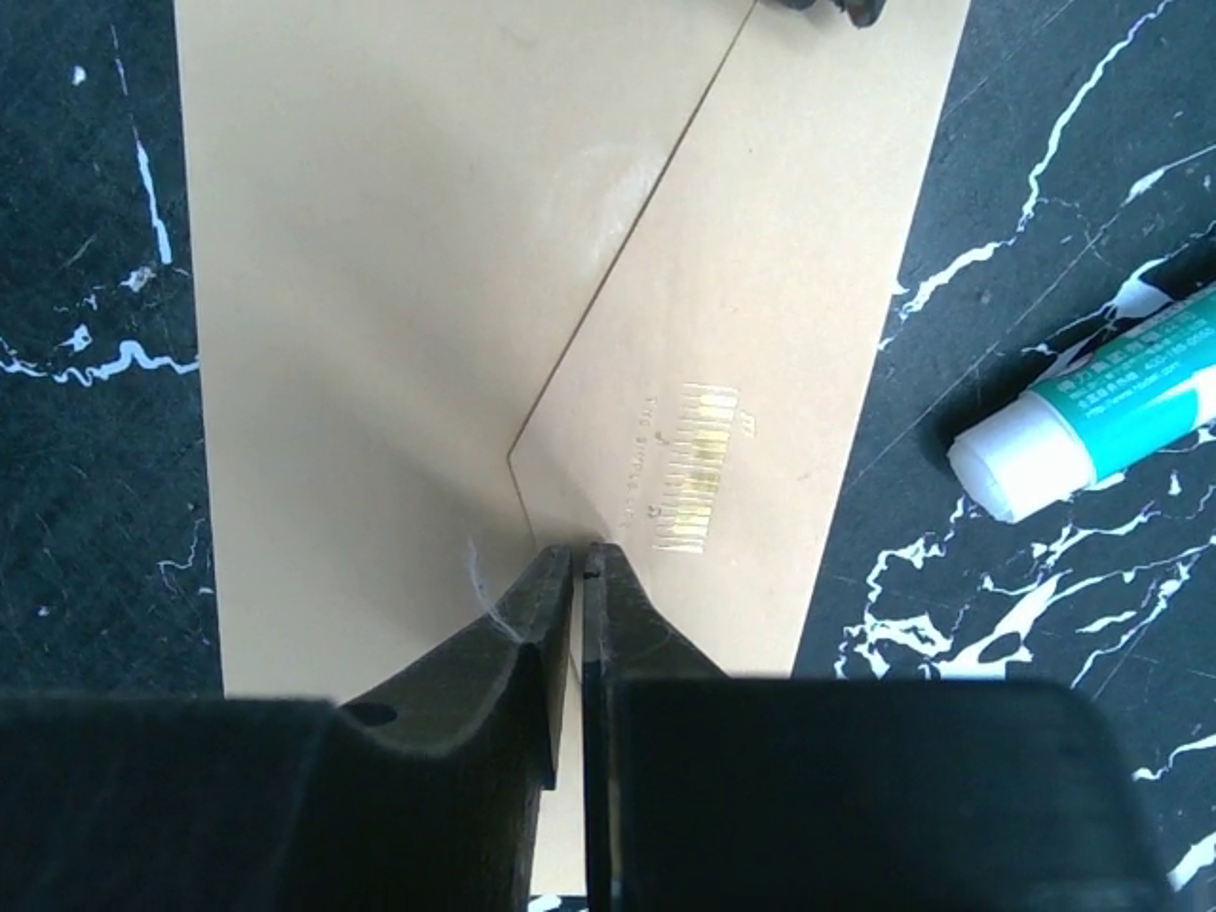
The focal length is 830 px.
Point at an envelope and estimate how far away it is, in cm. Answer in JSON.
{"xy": [437, 143], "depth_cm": 12.0}
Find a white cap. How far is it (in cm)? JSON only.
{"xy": [1019, 460], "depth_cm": 13.4}
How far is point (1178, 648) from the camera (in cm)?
17.7
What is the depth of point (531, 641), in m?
0.099
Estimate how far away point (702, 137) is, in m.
0.123
